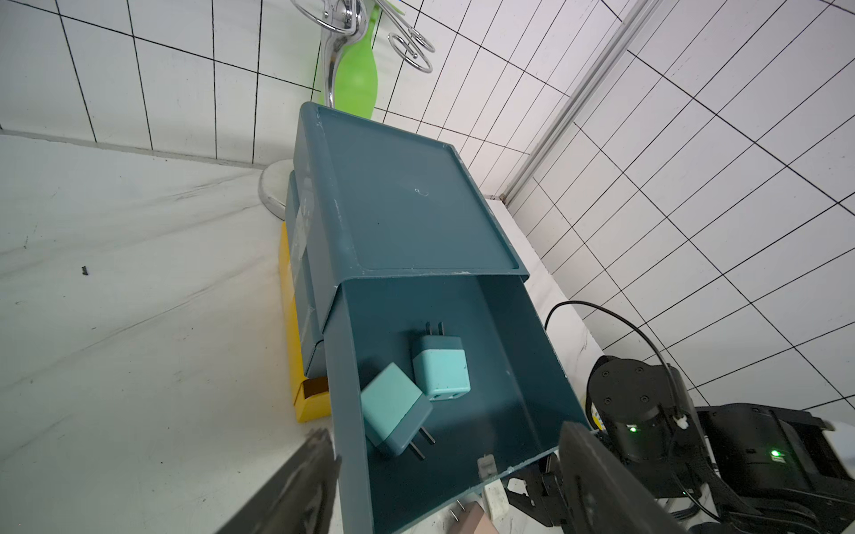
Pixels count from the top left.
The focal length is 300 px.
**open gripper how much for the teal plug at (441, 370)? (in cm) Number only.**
4.4

